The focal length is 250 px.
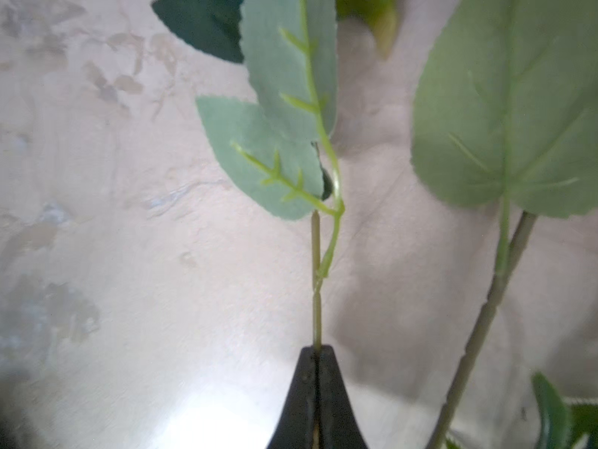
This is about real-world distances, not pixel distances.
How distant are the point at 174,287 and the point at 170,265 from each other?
0.010 metres

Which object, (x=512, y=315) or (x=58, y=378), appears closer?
(x=512, y=315)

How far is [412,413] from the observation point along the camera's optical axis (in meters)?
0.102

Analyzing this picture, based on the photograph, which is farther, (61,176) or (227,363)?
(61,176)

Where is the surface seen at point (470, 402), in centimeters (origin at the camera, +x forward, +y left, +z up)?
(9.7, -6.9, -6.7)

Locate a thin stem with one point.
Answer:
(316, 311)

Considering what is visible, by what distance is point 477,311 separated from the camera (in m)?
0.099

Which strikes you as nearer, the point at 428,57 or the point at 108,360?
the point at 428,57

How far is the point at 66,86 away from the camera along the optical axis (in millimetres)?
156

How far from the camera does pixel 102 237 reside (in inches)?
5.60

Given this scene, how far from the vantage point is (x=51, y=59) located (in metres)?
0.160

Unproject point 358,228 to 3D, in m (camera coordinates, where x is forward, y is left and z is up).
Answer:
(0.112, -0.027, -0.001)

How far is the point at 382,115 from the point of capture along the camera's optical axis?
0.113m

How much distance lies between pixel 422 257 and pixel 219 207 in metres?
0.097

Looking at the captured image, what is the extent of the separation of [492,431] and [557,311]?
0.051 metres

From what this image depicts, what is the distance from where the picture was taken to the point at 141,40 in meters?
0.147

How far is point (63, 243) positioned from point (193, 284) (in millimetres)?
81

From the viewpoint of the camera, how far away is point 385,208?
0.362ft
